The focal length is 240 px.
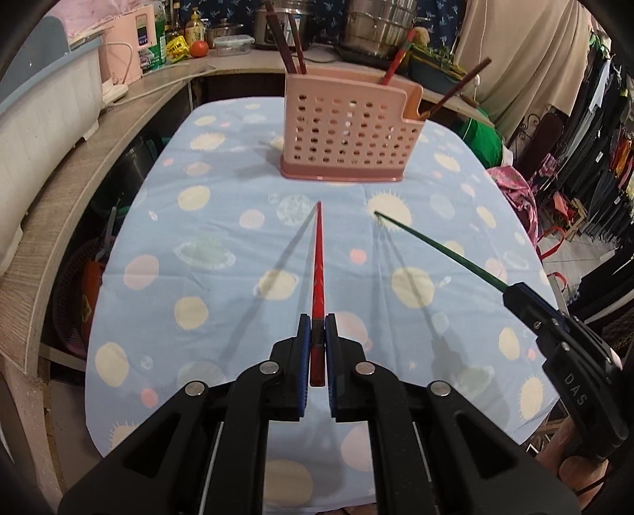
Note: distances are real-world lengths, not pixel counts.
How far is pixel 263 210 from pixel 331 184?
0.103 meters

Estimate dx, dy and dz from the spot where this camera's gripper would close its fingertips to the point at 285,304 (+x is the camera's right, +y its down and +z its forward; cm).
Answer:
(-3.1, 1.0, 9.7)

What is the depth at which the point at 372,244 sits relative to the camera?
0.916 ft

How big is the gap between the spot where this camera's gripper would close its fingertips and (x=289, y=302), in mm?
102

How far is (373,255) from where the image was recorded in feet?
0.889

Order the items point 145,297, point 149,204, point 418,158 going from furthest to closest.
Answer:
point 418,158, point 149,204, point 145,297

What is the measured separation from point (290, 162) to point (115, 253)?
25.7 cm

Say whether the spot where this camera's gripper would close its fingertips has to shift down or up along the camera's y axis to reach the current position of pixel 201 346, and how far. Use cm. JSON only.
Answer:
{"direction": "down", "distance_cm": 4.6}

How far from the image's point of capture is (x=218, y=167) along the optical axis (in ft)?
1.046

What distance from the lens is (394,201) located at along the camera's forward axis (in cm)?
32.3

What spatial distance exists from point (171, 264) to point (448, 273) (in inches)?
12.74

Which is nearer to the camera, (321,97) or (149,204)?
(321,97)

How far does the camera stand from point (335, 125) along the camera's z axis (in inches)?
10.13

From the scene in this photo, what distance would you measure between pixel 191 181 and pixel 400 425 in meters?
0.350

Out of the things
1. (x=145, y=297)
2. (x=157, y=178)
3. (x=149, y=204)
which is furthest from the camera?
(x=157, y=178)

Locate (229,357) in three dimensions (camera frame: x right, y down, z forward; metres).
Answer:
(-0.078, 0.088, 0.193)

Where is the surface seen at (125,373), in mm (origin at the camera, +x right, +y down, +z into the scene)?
(-186, 112, 160)

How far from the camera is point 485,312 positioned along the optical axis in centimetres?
24.8

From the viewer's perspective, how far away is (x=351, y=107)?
9.29 inches

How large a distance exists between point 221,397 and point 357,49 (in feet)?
3.445

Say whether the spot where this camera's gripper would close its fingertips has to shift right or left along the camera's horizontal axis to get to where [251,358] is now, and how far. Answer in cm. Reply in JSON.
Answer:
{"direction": "left", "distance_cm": 5.8}

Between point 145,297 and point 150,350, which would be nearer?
point 150,350

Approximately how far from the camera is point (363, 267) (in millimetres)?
261

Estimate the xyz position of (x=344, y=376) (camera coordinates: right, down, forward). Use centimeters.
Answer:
(0.9, 4.1, 7.7)

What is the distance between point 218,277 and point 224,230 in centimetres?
5.9

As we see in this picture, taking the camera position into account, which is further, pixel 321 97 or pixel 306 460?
pixel 321 97

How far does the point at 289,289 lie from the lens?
236 mm
